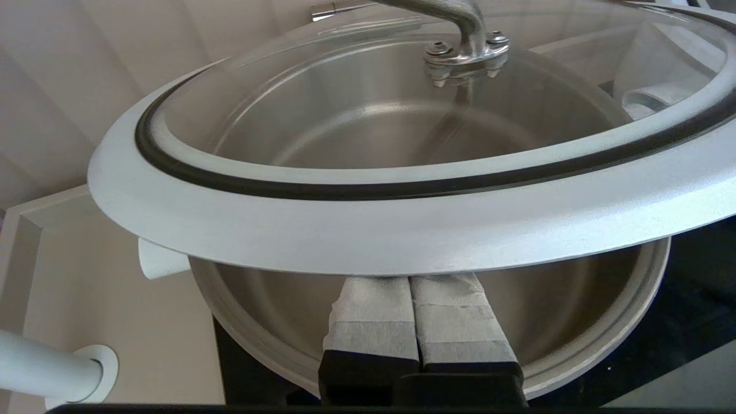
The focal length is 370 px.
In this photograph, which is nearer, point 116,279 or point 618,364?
point 618,364

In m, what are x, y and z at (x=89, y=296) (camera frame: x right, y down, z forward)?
(-0.264, 0.079, 0.350)

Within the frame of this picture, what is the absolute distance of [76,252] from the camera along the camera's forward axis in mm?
381

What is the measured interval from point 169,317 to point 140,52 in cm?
25.7

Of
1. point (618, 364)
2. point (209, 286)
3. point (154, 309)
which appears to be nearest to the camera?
point (209, 286)

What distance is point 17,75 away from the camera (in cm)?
34.5

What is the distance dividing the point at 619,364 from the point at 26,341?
0.431 metres

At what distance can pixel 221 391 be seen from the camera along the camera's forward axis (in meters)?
0.292

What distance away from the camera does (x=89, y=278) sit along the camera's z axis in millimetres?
362

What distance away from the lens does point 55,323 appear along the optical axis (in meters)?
0.337

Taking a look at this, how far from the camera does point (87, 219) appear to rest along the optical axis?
1.325ft

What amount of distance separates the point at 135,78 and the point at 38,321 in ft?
0.818

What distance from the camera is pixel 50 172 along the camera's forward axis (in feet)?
1.360

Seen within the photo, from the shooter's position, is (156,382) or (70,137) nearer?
(156,382)

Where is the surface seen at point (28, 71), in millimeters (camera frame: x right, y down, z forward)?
(-317, -132, 345)

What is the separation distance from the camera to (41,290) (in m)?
0.359

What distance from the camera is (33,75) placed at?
34.8 centimetres

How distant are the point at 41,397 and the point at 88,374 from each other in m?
0.042

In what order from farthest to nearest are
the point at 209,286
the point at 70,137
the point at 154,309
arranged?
the point at 70,137 → the point at 154,309 → the point at 209,286

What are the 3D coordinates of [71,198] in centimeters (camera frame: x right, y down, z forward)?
(-31.5, -1.5, 39.3)

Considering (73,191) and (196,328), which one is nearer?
(196,328)

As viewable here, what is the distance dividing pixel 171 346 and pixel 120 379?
0.044m

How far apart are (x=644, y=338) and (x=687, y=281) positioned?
0.242 feet
